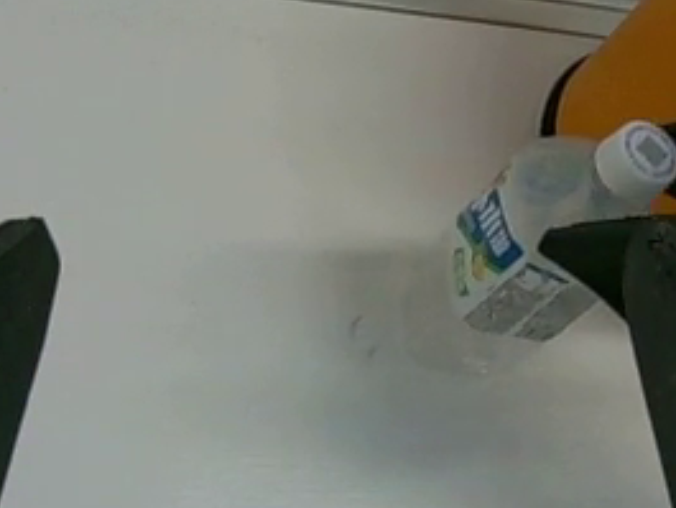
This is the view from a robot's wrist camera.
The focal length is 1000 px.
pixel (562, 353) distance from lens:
0.571 m
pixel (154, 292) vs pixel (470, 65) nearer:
pixel (154, 292)
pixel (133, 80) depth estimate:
0.556 m
